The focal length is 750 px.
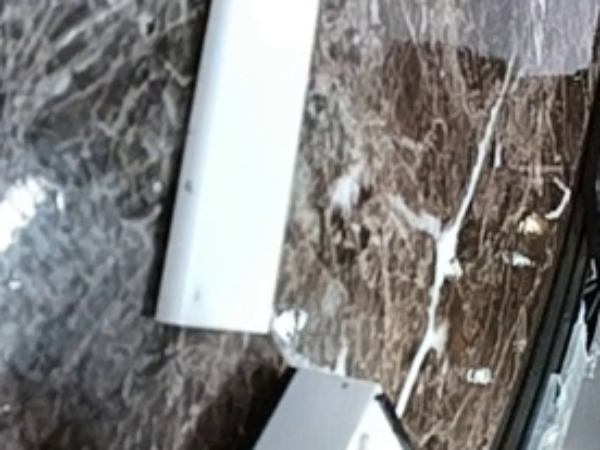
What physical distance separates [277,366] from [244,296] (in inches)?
0.91

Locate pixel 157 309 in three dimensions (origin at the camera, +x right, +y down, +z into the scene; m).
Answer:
(-0.022, 0.014, 0.116)

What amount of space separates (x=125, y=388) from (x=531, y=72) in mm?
241

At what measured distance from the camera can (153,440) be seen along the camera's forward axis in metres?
0.118

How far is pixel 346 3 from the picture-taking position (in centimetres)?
16.0

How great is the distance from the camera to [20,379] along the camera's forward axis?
0.094 metres

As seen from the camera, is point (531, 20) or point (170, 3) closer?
point (170, 3)

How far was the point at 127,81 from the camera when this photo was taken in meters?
0.106

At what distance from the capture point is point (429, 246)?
0.209 metres

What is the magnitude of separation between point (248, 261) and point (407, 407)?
0.098 m

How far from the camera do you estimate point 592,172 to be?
405mm

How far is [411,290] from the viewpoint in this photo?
0.662 feet

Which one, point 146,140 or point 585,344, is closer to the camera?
point 146,140

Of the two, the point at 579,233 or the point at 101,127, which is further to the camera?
the point at 579,233

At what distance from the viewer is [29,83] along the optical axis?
0.091m

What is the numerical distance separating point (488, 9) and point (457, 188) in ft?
0.221

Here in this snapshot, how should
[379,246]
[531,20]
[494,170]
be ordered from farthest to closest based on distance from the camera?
1. [531,20]
2. [494,170]
3. [379,246]

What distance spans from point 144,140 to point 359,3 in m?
0.077

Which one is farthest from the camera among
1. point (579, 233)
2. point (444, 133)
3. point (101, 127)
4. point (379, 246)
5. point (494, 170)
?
point (579, 233)

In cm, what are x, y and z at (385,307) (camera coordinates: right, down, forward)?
(2.2, 2.1, 18.8)

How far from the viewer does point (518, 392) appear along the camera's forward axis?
319mm

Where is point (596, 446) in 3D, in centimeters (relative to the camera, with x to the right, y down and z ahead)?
(23.5, 17.7, 54.4)

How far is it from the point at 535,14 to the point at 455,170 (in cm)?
12.1
